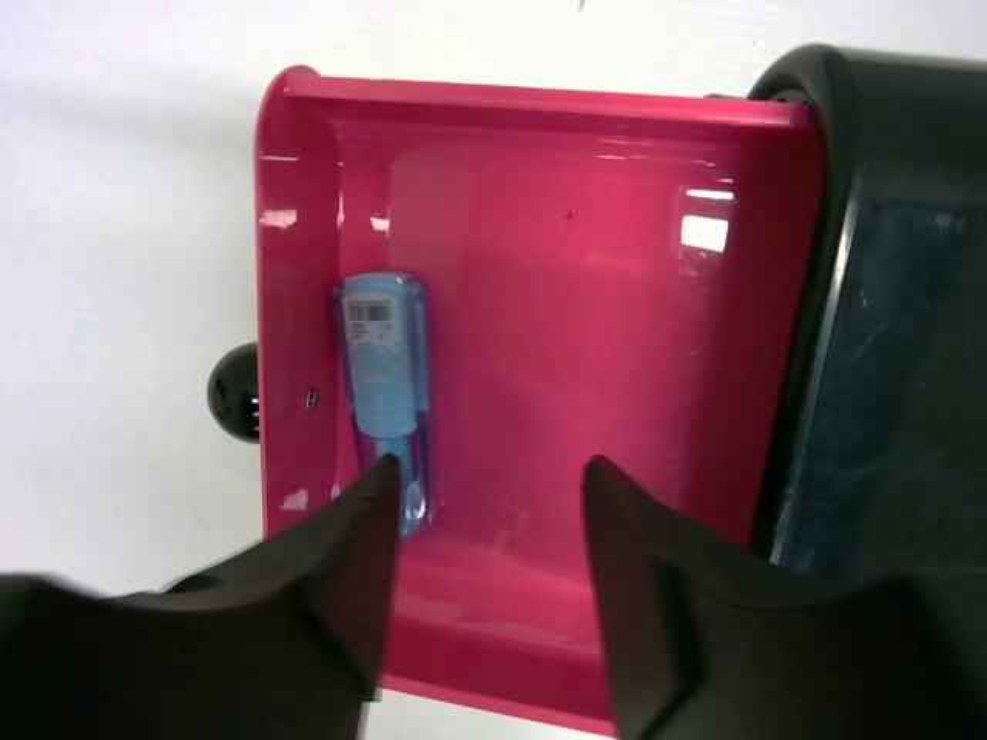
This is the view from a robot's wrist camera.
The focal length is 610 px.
Prompt: To tow the black box located at (895,309) toward the nearer side edge of the picture, do you pull it right?
Response: yes

Prompt: To look directly at the round black knob, should a person sharing the camera's viewpoint turn left or right?
Response: left

